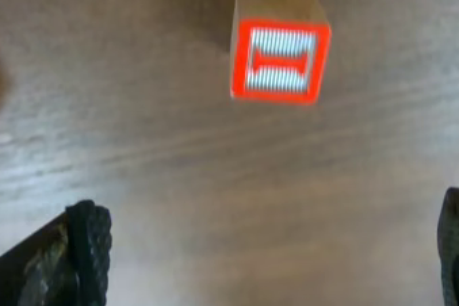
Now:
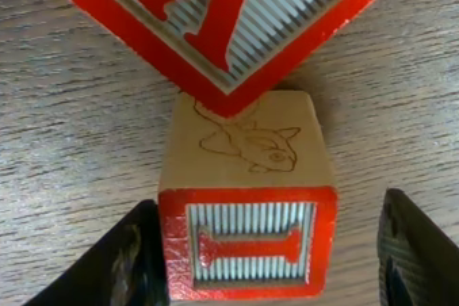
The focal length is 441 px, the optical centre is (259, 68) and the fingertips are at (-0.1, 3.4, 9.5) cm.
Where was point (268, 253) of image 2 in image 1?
[289, 69]
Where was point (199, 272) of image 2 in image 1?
[249, 79]
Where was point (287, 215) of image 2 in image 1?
[302, 44]
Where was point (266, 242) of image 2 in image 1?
[288, 61]
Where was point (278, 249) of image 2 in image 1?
[294, 67]
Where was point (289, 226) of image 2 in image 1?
[302, 52]
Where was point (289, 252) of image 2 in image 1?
[300, 70]
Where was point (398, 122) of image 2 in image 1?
[372, 14]
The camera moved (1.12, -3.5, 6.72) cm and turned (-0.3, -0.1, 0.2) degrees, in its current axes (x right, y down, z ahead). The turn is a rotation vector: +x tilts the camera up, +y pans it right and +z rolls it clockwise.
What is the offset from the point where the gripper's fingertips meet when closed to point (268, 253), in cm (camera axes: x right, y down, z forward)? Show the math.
Same point in image 1: (289, 69)
Lens distortion: small
Corrected for the turn = (289, 69) rotated by (0.3, 0.1, -0.2) degrees = (290, 67)
Disparity in y = 67 - 253 = -186 px
Pixels from centre = 67 - 68 = -1 px
Depth = (focal length · move down - pixels from centre · move ahead) / disparity = (441 · (-3.5) - (-1) · 6.72) / (-186) = (-1543.5 - (-6.72)) / (-186) = -1536.78 / (-186) = 8.3 cm
Right of the camera = (x - centre x) · depth / focal length = (268 - 259) · 8.3 / 441 = 0.2 cm
Down from the camera = (y - centre y) · depth / focal length = (253 - 68) · 8.3 / 441 = 3.5 cm
Offset = (right, down, depth) - fingertips = (0.2, 3.5, 8.3) - (-0.1, 3.4, 9.5) = (0.3, 0.1, -1.2) cm
Between the fingers? yes
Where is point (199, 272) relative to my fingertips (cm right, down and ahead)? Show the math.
Same point in image 1: (249, 79)
Lens distortion: small
Corrected for the turn = (249, 79) rotated by (0.3, 0.1, -0.2) degrees = (250, 77)
Disparity in y = 77 - 272 = -195 px
Pixels from centre = 77 - 68 = 9 px
Depth = (focal length · move down - pixels from centre · move ahead) / disparity = (441 · (-3.5) - 9 · 6.72) / (-195) = (-1543.5 - 60.48) / (-195) = -1603.98 / (-195) = 8.2 cm
Right of the camera = (x - centre x) · depth / focal length = (199 - 259) · 8.2 / 441 = -1.1 cm
Down from the camera = (y - centre y) · depth / focal length = (272 - 68) · 8.2 / 441 = 3.8 cm
Offset = (right, down, depth) - fingertips = (-1.1, 3.8, 8.2) - (-0.1, 3.4, 9.5) = (-1.0, 0.4, -1.3) cm
Between the fingers? yes
